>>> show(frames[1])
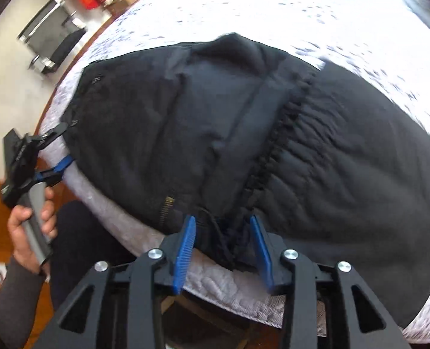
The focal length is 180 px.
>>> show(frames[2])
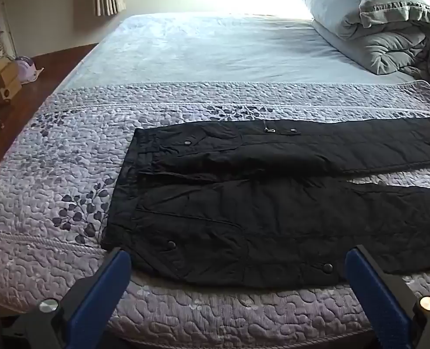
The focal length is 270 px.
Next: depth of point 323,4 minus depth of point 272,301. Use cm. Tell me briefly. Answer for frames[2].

It's 66.3 cm deeper.

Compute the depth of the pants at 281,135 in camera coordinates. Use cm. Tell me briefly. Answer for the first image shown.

Roughly 16.8 cm from the viewpoint.

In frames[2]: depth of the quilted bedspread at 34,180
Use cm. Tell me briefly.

Somewhere near 55.1 cm.

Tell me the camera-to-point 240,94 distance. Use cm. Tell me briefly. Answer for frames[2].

82.0 cm.

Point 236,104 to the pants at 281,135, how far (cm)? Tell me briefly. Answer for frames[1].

Approximately 5.6 cm.

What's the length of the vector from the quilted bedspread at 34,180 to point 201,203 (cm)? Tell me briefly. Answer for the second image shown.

The distance is about 42.9 cm.

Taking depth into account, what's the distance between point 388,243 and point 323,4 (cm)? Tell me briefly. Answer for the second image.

That's roughly 117.3 cm.

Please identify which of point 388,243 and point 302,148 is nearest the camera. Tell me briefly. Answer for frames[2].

The nearer one is point 388,243.

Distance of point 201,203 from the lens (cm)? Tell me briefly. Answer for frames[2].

I'd estimate 48.9 cm.

